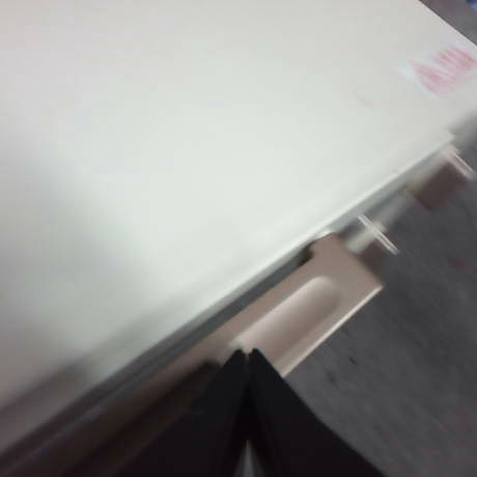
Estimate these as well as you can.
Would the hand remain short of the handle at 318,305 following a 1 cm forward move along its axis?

yes

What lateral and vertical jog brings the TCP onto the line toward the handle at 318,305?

right by 2.0 cm, then up by 0.5 cm

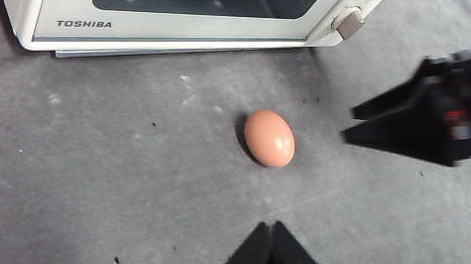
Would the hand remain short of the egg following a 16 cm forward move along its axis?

yes

